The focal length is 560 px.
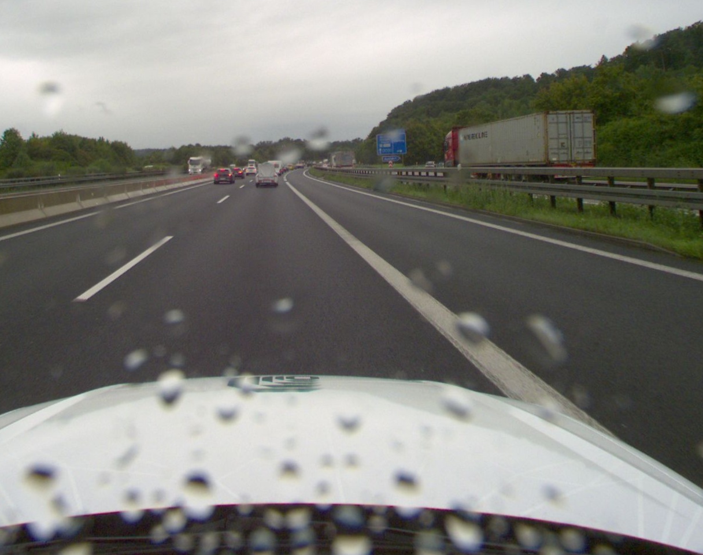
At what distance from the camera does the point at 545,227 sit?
1458 centimetres

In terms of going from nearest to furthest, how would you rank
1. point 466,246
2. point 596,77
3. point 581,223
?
1. point 466,246
2. point 581,223
3. point 596,77

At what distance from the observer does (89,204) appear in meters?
20.7

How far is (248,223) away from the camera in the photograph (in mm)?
15256

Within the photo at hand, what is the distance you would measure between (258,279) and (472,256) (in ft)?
12.5

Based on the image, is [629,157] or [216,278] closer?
[216,278]

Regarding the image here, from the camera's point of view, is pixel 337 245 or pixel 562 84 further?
pixel 562 84

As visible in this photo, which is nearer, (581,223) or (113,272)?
(113,272)

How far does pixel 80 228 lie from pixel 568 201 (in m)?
14.0

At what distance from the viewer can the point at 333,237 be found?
1202 cm

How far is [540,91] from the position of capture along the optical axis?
181ft

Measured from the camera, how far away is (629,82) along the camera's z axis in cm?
4564

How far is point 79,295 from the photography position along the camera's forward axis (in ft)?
21.9

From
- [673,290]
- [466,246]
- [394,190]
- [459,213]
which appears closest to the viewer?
[673,290]

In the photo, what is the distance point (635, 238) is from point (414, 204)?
11156 millimetres

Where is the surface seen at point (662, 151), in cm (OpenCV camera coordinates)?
(1897, -802, 3733)

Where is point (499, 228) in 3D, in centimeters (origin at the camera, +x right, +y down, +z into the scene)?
(331, -119, 1368)

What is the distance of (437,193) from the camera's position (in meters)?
24.9

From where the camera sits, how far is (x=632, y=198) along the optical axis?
12685 millimetres

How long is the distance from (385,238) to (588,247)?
367cm

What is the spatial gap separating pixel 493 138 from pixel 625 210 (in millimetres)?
21069

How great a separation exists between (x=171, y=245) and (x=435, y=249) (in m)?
5.04

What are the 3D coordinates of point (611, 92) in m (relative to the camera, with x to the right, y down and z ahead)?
(19.50, -14.06, 44.25)
